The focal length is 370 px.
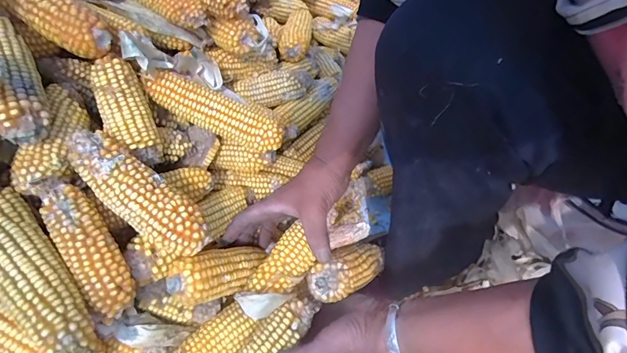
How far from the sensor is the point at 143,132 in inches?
14.35

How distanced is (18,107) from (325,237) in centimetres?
29.8

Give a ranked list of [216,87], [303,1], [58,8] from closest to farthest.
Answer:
[58,8]
[216,87]
[303,1]

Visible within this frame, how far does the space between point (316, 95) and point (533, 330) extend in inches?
17.31

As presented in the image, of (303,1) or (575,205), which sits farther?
(303,1)

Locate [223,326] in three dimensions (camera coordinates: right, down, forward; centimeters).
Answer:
(-9.4, 15.3, 37.9)

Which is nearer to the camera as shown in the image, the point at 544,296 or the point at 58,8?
the point at 544,296

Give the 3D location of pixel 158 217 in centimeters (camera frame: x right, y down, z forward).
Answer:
(-13.7, 3.6, 31.9)

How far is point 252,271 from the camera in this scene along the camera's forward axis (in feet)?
1.319

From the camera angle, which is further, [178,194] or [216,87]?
[216,87]

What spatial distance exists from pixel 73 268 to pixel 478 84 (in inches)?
13.35

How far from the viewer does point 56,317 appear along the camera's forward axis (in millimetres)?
272

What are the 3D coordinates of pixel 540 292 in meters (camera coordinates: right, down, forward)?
(0.162, 0.083, 0.274)

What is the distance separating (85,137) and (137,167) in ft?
0.175

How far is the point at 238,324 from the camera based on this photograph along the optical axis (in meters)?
0.384

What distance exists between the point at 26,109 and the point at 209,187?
7.21 inches

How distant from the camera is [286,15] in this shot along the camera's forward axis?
2.343 ft

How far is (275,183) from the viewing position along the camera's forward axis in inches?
19.62

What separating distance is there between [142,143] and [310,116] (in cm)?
29.5

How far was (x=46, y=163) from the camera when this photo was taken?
0.326m

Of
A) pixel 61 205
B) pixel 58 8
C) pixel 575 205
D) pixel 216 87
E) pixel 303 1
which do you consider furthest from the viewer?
pixel 303 1

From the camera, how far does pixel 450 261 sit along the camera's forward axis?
1.676ft

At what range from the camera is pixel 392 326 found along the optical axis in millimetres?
351
